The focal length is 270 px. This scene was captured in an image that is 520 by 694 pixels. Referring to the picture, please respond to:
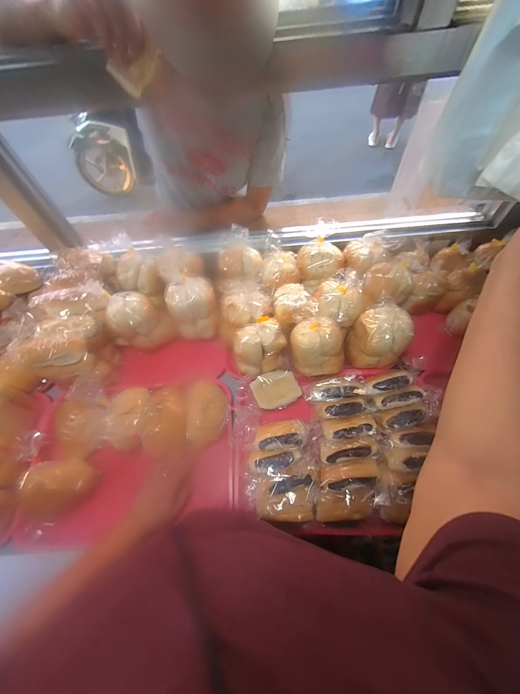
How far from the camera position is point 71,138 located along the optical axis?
1.837 meters

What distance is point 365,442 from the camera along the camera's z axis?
495mm

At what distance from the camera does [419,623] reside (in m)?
0.158

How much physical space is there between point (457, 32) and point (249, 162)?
1.334 feet

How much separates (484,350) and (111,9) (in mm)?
578

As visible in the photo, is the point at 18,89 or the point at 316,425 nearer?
the point at 316,425

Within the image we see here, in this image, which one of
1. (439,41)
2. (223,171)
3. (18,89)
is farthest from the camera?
(18,89)

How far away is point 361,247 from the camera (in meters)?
0.612

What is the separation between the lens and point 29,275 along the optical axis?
62.6cm

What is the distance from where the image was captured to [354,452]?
49.5 centimetres

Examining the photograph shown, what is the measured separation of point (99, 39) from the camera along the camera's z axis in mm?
347

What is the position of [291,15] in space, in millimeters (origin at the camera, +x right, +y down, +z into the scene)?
(51, -532, 431)

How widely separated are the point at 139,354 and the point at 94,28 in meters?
0.542

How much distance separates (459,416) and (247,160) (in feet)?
2.235

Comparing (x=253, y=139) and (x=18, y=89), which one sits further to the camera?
(x=18, y=89)

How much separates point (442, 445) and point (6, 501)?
0.691 metres

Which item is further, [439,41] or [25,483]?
[25,483]

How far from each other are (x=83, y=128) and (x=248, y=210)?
185.2 centimetres

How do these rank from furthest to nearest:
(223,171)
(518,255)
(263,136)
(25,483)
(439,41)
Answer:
(223,171) > (263,136) > (25,483) > (439,41) > (518,255)

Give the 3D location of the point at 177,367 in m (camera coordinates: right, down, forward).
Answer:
(-0.219, 0.055, 0.709)

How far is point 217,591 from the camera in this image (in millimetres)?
218

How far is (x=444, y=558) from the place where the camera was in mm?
186

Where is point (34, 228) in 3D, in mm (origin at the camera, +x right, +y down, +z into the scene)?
(-534, -280, 634)
